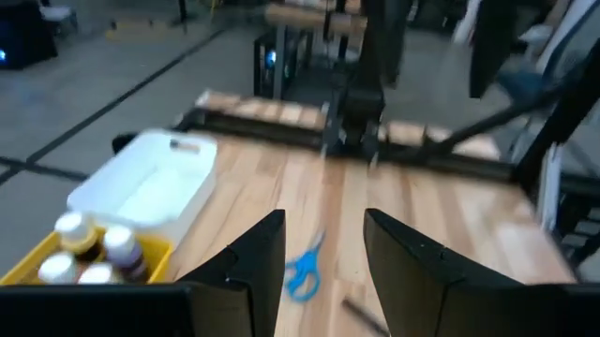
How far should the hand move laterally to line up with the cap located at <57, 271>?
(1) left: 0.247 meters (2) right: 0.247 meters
(1) left: 0.247 meters

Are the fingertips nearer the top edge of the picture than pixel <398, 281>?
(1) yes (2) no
(1) yes

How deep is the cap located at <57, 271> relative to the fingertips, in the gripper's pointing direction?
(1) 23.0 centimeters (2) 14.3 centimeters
(2) 14.3 centimeters

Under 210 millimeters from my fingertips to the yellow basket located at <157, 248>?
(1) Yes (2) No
(2) No

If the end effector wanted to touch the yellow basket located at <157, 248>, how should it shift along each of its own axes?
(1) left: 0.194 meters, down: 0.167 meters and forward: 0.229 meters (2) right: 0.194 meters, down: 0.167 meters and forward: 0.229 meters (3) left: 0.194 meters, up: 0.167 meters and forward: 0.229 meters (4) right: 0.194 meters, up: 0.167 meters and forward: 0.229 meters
(1) left: 0.194 meters, down: 0.167 meters and forward: 0.229 meters

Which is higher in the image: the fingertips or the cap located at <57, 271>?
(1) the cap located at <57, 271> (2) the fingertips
(2) the fingertips

